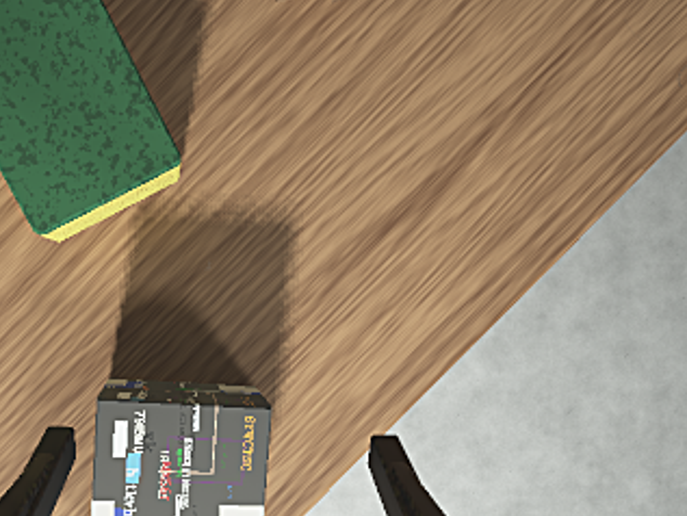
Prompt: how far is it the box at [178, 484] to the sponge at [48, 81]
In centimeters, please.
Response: approx. 14.4 centimetres

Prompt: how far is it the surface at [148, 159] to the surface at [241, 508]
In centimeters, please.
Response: approx. 12.6 centimetres

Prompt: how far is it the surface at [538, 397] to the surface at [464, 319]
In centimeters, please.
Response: approx. 104.7 centimetres

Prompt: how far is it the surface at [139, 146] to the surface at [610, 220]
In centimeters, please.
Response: approx. 121.6 centimetres

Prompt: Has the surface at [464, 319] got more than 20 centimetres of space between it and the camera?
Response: yes

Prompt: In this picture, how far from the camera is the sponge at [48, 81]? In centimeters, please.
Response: approx. 21.4 centimetres

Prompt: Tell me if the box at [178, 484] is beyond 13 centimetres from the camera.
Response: yes

